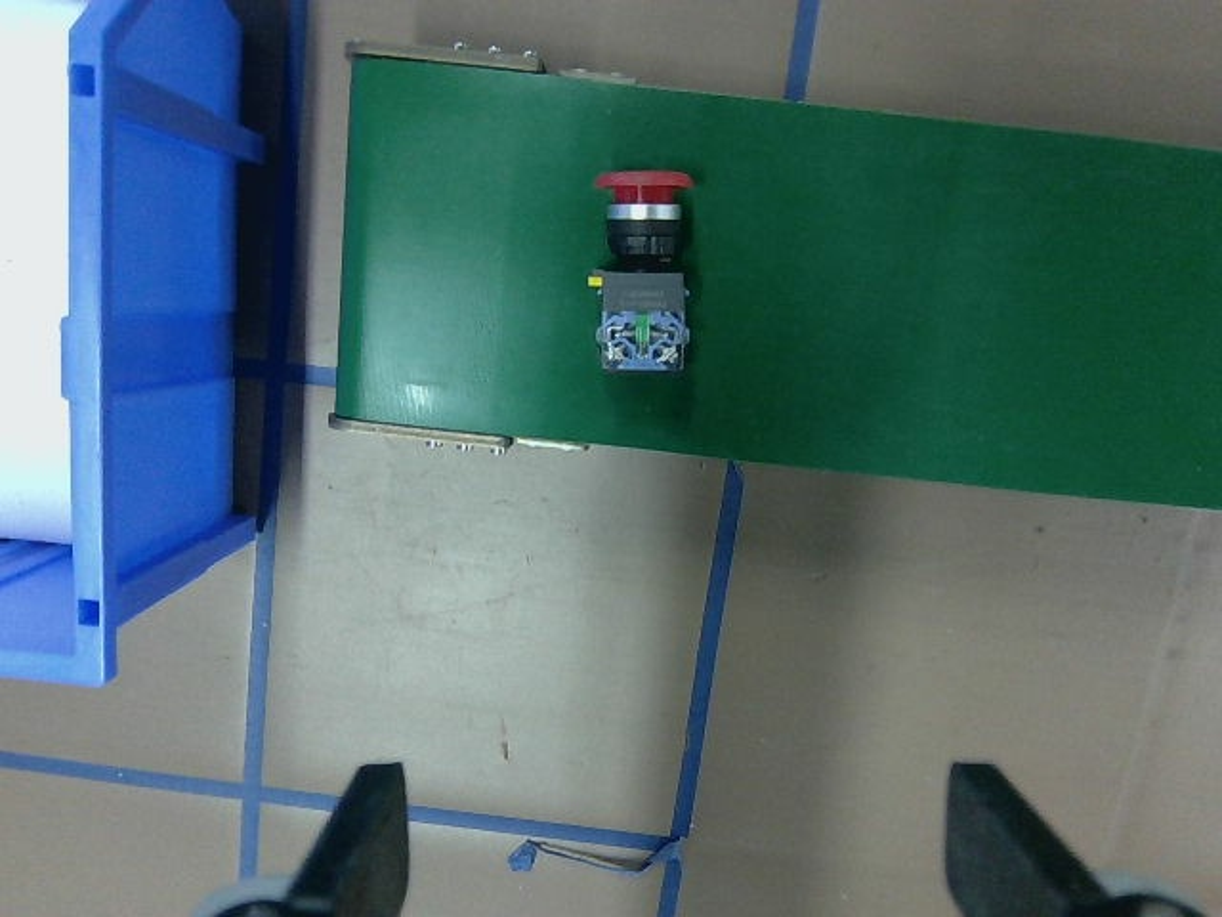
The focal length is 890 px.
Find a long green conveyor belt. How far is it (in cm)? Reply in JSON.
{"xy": [940, 300], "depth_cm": 37.3}
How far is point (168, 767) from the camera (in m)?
0.492
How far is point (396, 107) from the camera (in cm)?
36.2
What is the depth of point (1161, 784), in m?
0.482
